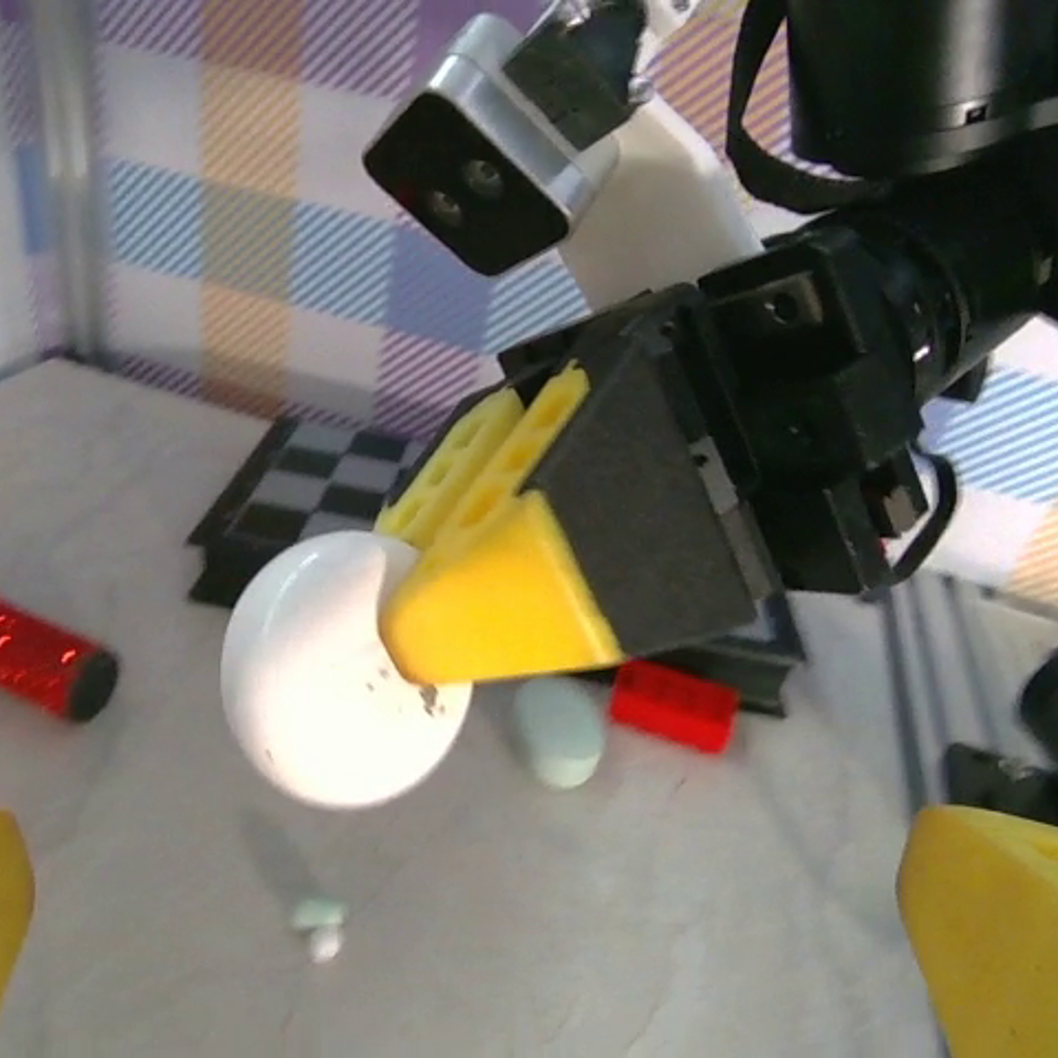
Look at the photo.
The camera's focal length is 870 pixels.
To get to the red glitter cylinder, must the red toy brick seen at (677, 706) move right or left in the picture?
Answer: Left.
Check this for me: is the red toy brick seen at (677, 706) narrower than 7 cm? Write 1 for yes and 0 for no.
Answer: 1
